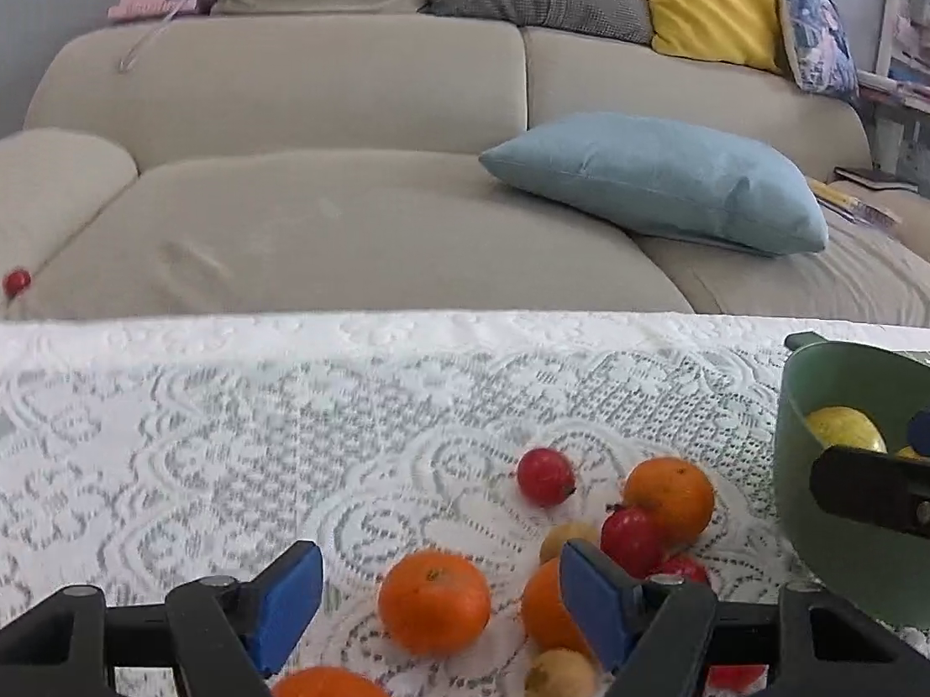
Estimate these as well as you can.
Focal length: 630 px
Based on real dimensions, which is larger, the orange fruit at <433, 603> or the small red fruit at <545, 478>?
the orange fruit

Compared with the small red fruit at <545, 478>, is the orange fruit at <433, 603> down or up in the picture?
down

